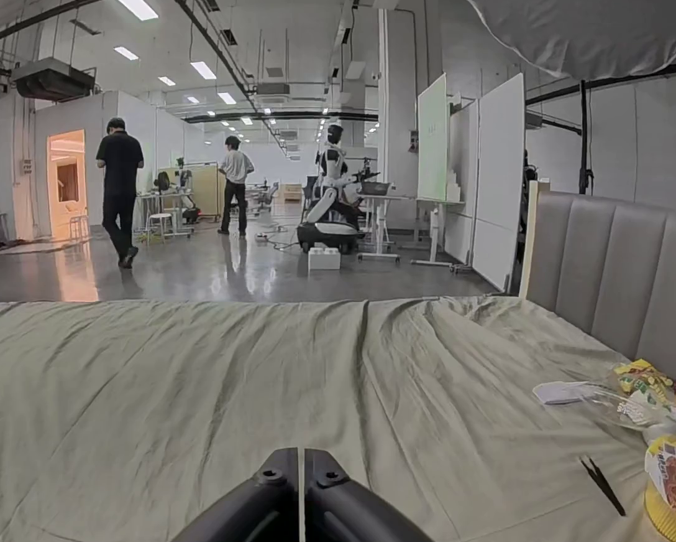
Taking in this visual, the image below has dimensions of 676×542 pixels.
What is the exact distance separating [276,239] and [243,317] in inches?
175.01

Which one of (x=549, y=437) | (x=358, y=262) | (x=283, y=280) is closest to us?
(x=549, y=437)

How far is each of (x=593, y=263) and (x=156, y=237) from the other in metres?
5.984

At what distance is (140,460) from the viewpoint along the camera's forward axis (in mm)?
348

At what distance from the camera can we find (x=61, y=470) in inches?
11.66

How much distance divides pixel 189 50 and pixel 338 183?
5.088 meters

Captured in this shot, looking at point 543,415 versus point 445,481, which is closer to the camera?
point 445,481

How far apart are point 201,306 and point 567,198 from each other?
108.7cm

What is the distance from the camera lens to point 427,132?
411.1 cm

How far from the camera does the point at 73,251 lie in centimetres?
464.5

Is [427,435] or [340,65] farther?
[340,65]

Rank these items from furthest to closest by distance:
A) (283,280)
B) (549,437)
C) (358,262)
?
1. (358,262)
2. (283,280)
3. (549,437)

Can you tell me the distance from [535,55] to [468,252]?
275.5 centimetres

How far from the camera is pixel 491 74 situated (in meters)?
6.633

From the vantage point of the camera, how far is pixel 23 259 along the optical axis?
165.33 inches

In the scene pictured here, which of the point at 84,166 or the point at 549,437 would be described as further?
the point at 84,166

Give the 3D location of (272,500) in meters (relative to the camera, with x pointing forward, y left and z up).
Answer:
(0.073, 0.015, -0.056)

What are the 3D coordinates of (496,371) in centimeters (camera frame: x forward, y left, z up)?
(61.4, -30.4, -18.3)

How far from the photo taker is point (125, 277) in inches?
129.24

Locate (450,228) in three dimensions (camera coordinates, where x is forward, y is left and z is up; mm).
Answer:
(4143, -1366, 522)

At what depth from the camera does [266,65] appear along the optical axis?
23.420 feet

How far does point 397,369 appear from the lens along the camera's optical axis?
0.625 m

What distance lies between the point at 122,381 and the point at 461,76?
8.032 m
